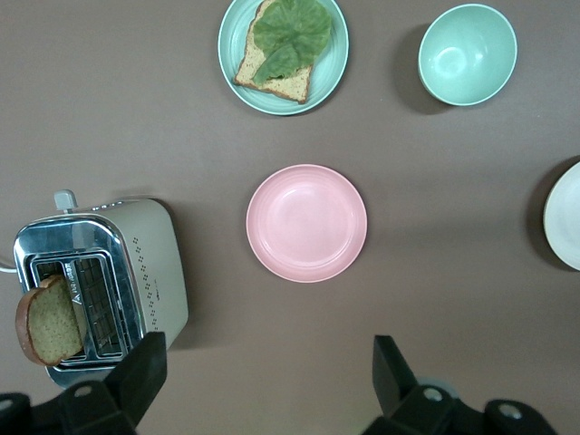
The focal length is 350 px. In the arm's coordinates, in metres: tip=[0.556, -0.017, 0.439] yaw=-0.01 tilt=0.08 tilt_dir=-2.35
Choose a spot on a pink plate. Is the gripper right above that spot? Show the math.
Pink plate: at (306, 215)
Going straight down, the gripper lands at: (302, 219)
Error right in the picture ≈ 0.008 m
Error up in the picture ≈ 0.008 m
Picture right, in the arm's axes = (cos(yaw), sin(yaw)) = (cos(-0.01), sin(-0.01)) = (1.000, -0.010)
Picture up, in the arm's axes = (-sin(yaw), cos(yaw)) = (0.010, 1.000)
Move = error right × picture right + error up × picture up = 0.008 × (1.000, -0.010) + 0.008 × (0.010, 1.000) = (0.008, 0.008) m
Target = tip + move = (0.556, -0.017) + (0.008, 0.008) = (0.564, -0.009) m
Length of the move = √(0.008² + 0.008²) = 0.011 m
Lined up (within 0.02 m)? 0.011 < 0.02, so yes
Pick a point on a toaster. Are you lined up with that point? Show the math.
Toaster: at (115, 253)
Going straight down, the gripper lands at: (302, 219)
Error right in the picture ≈ -0.231 m
Error up in the picture ≈ -0.016 m
Picture right, in the arm's axes = (cos(yaw), sin(yaw)) = (cos(-0.01), sin(-0.01)) = (1.000, -0.010)
Picture up, in the arm's axes = (-sin(yaw), cos(yaw)) = (0.010, 1.000)
Move = error right × picture right + error up × picture up = -0.231 × (1.000, -0.010) + (-0.016) × (0.010, 1.000) = (-0.231, -0.014) m
Target = tip + move = (0.556, -0.017) + (-0.231, -0.014) = (0.325, -0.031) m
Length of the move = √((-0.231)² + (-0.014)²) = 0.231 m
Lined up (within 0.02 m)? 0.231 ≥ 0.02, so no
